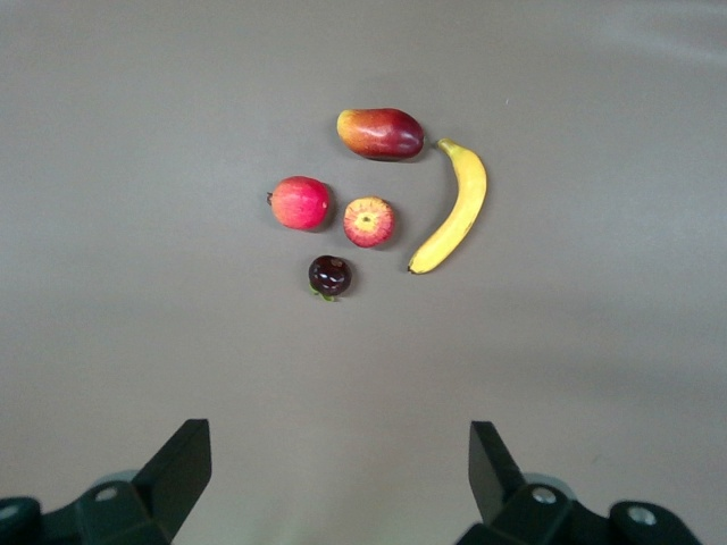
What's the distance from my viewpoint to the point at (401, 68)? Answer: 62.2 centimeters
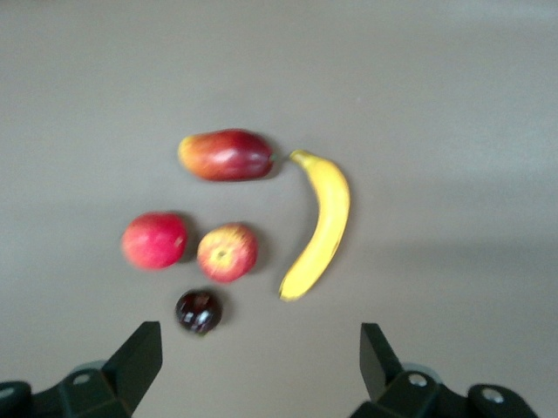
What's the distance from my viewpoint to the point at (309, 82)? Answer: 42.9 centimeters
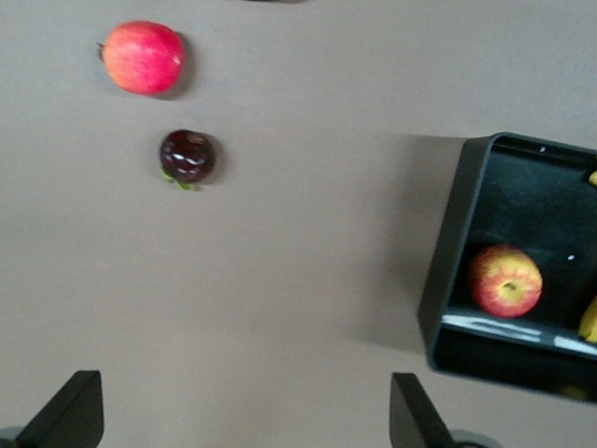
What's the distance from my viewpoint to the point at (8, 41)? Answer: 53.4 centimeters
